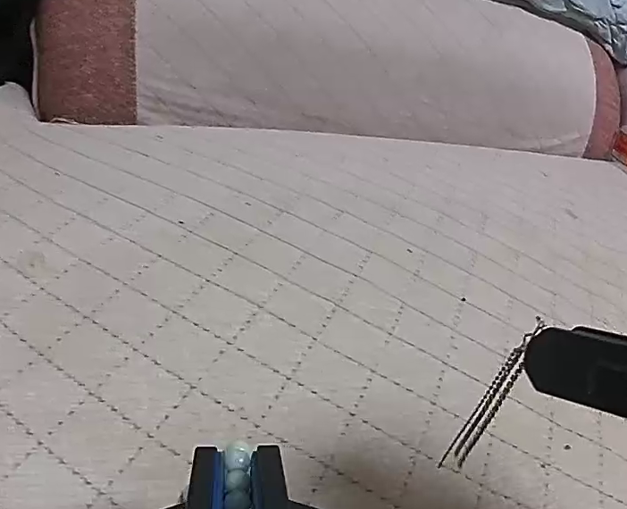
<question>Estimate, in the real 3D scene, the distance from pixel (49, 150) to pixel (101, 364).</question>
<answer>26.0 centimetres</answer>
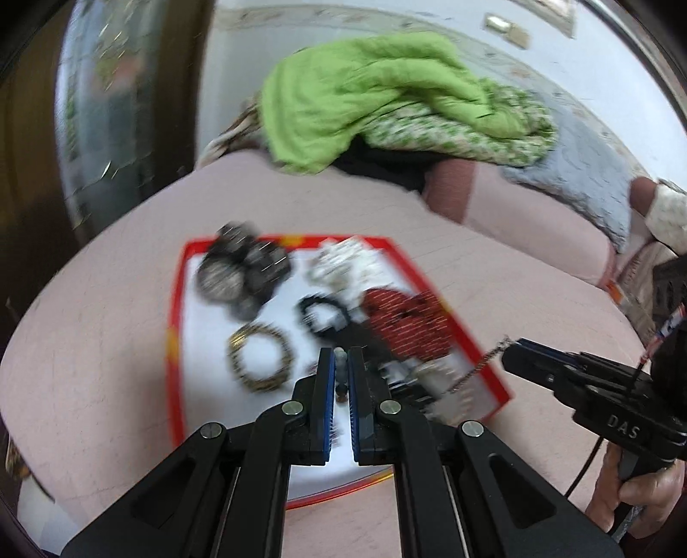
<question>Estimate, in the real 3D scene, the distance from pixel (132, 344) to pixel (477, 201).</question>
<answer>73.2 centimetres</answer>
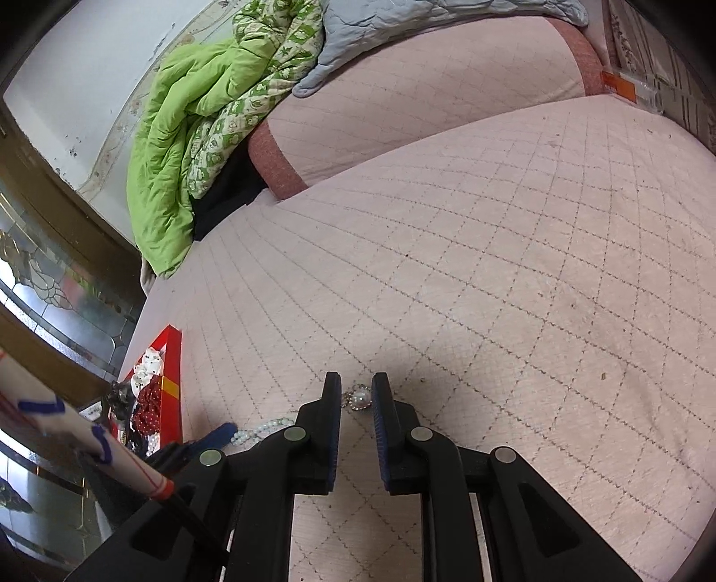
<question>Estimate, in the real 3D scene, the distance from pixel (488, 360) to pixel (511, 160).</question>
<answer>25.1 centimetres</answer>
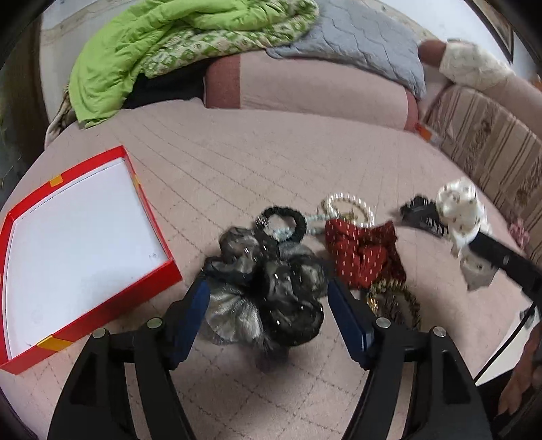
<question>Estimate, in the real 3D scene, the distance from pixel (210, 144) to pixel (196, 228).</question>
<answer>19.6 centimetres</answer>
